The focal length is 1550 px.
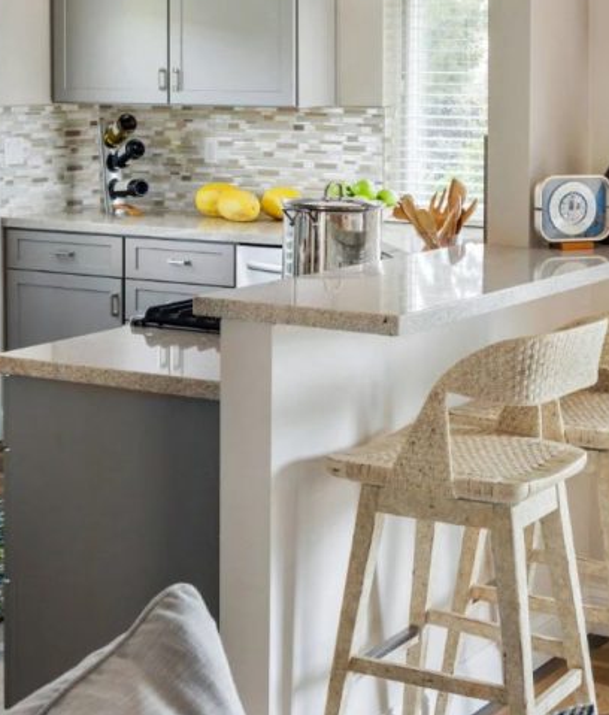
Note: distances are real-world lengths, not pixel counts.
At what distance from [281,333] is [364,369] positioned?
14.7 inches

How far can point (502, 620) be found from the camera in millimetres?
2891

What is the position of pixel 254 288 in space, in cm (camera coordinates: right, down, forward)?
(-10, -13, 303)

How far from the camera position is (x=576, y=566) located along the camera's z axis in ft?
11.0

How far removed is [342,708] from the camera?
3075 millimetres

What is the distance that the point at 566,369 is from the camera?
2.99 meters

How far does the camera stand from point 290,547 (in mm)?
3035

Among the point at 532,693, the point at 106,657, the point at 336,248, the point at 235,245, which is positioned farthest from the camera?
the point at 235,245

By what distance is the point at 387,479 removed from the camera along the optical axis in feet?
9.68

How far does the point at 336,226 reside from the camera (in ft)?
11.5

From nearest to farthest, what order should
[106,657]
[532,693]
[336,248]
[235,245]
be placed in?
[106,657] → [532,693] → [336,248] → [235,245]

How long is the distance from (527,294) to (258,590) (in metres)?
0.82

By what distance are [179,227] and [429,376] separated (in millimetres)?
2724

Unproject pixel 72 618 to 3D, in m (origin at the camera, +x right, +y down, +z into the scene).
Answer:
(-0.50, 0.56, 3.35)

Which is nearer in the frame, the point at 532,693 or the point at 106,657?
the point at 106,657

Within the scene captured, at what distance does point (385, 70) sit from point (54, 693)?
4.81 metres

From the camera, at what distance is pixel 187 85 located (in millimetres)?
6323

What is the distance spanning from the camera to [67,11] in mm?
6602

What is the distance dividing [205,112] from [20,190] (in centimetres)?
86

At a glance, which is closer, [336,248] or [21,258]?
[336,248]

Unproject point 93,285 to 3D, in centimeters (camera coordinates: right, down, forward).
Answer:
(-85, -29, 629)

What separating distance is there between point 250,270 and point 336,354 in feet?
8.94

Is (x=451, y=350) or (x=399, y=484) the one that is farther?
(x=451, y=350)
